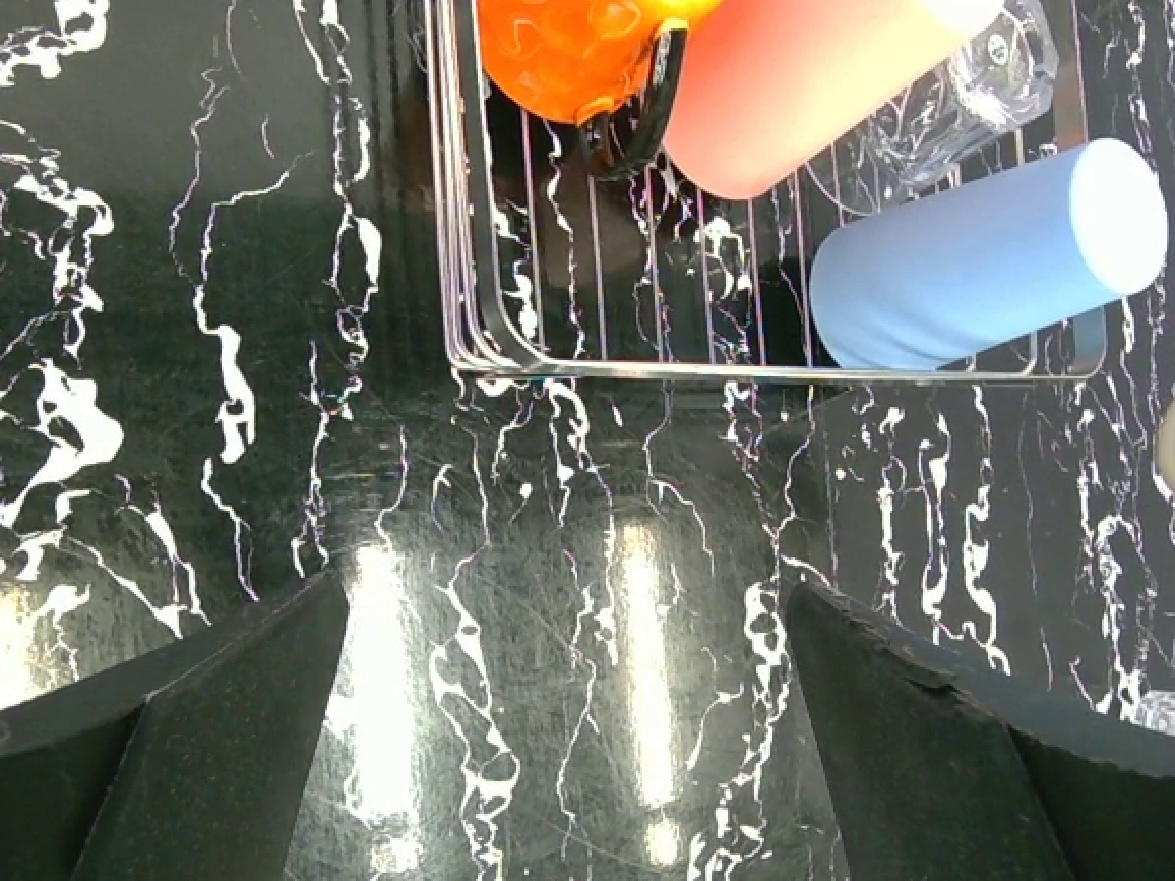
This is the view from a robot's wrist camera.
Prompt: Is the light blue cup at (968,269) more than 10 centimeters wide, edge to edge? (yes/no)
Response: no

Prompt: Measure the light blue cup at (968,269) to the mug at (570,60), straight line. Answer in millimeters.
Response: 183 millimeters

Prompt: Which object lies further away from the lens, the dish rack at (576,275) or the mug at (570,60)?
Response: the dish rack

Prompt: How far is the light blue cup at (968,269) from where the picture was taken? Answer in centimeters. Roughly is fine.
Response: 33 centimeters

